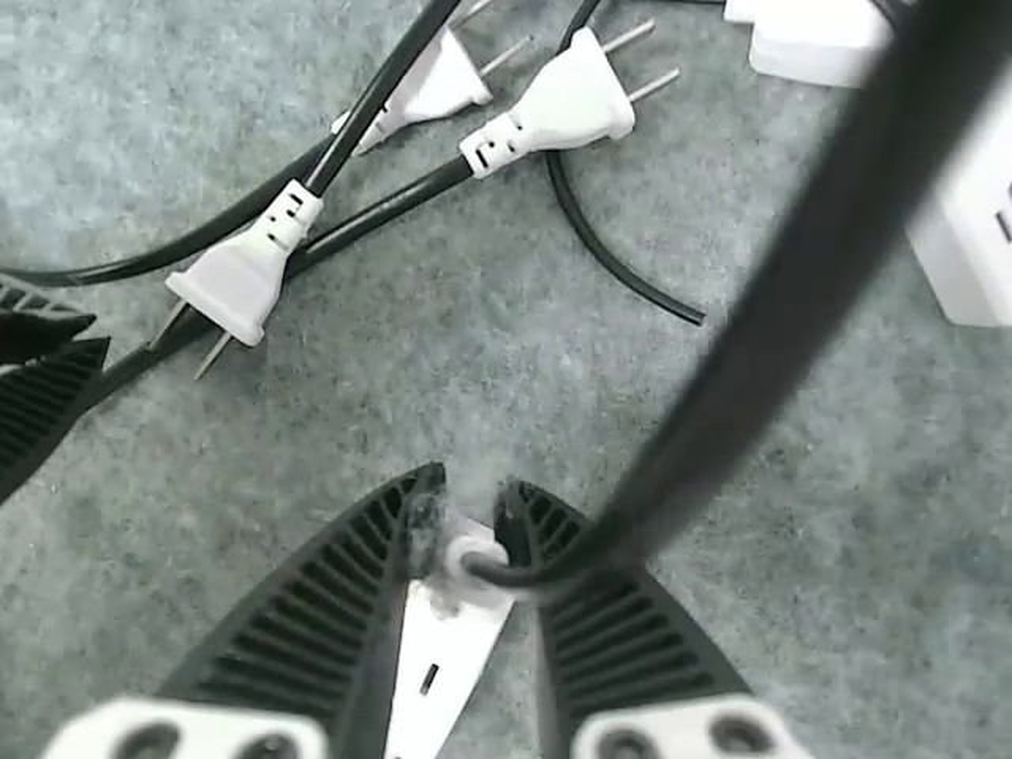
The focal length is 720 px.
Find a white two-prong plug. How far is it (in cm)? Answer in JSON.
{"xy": [233, 283], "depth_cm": 16.8}
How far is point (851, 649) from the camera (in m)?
0.162
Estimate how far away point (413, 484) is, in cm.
12.6
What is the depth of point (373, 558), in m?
0.106
